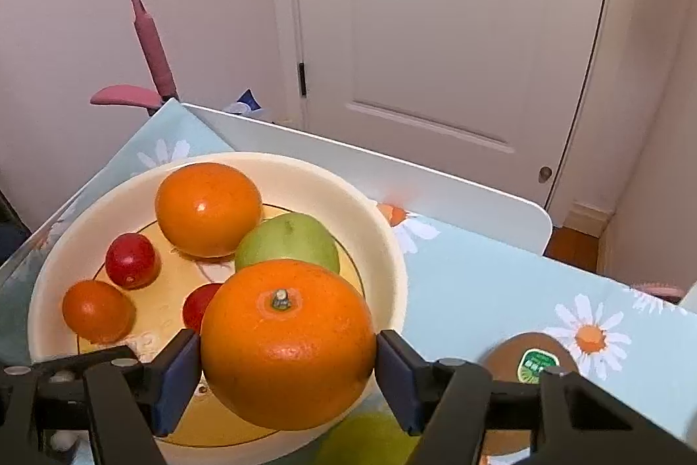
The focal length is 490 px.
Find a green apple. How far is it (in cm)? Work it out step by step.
Location: (290, 235)
Opposite edges: (242, 240), (335, 243)
Size in the image = sqrt((335 - 242)**2 + (243 - 240)**2) = 93 px
Real size ~ 4.5 cm
Depth = focal length * real size / size in the image = 490 * 4.5 / 93 = 23.7 cm
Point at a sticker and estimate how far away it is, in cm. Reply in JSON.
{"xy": [534, 360], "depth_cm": 19.2}
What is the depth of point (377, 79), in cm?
126.0
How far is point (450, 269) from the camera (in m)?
0.274
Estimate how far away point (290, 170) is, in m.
0.299
